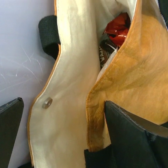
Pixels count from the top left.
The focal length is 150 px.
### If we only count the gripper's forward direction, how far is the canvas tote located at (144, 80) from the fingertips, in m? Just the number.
0.035

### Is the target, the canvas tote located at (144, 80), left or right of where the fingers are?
right

